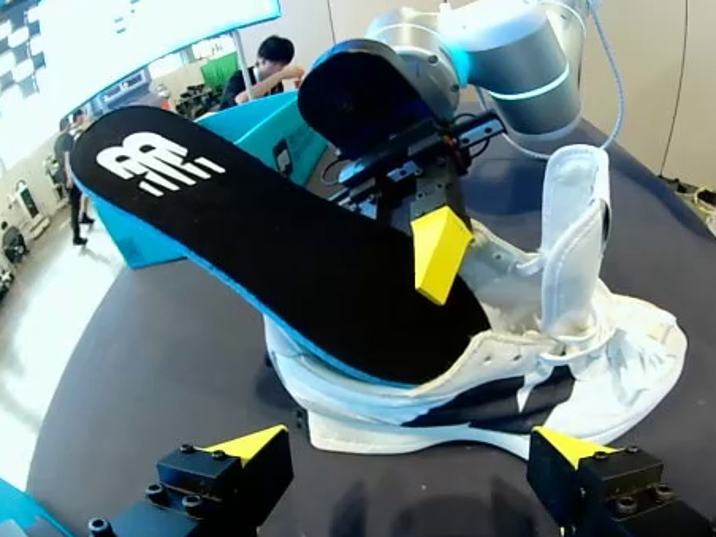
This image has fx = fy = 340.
The surface at (x=488, y=406) is at a depth of 15.3 centimeters.
The estimated depth of the surface at (x=476, y=205) from the camera is 40.8 centimeters.
The distance from the camera to the surface at (x=159, y=417) is 25.7 centimeters.
The scene depth at the surface at (x=455, y=56) is 25.4 centimeters.
